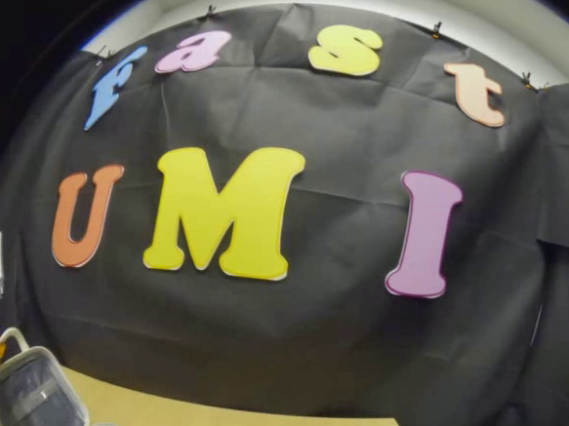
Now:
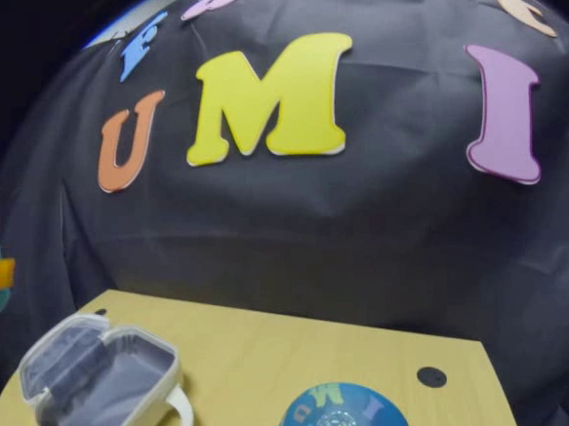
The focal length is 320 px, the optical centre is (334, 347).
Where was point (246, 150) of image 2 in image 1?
[200, 265]
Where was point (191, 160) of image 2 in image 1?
[147, 261]
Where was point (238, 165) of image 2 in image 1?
[192, 277]
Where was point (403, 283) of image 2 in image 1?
[330, 380]
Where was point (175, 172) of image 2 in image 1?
[131, 268]
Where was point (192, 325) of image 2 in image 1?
[154, 418]
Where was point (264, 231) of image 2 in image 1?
[214, 338]
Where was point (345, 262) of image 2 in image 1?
[283, 365]
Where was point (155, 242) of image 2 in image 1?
[109, 336]
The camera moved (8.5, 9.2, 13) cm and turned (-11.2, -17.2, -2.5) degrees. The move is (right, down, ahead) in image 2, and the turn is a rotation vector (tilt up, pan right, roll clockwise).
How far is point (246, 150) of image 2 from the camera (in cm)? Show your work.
In image 1: (200, 265)
Lens distortion: too large to triangulate
Depth ≈ 49.5 cm
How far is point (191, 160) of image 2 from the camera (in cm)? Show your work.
In image 1: (147, 261)
Lens distortion: too large to triangulate
Depth ≈ 52.1 cm
